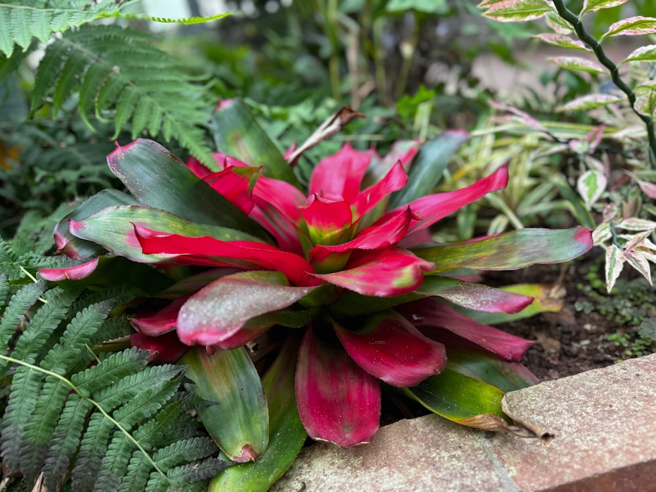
**Question:** I'm checking: the broad strap-shaped leaf at <146, 217> further than 0.5 m from the camera? Write 1 for yes and 0 for no.
**Answer:** 1

**Question:** I'm checking: the pink bromeliad leaf at <226, 254> further than 1 m from the camera? Write 1 for yes and 0 for no.
**Answer:** 0

**Question:** I'm checking: the point at <71, 345> further than 0.4 m from the camera? Write 1 for yes and 0 for no.
**Answer:** 1

**Question:** I'm checking: the pink striped leaf at <335, 393> further than 0.4 m from the camera? Write 1 for yes and 0 for no.
**Answer:** 1

**Question:** I'm checking: the variegated leaf at <613, 265> further than 0.41 m from the camera? Write 1 for yes and 0 for no.
**Answer:** 1

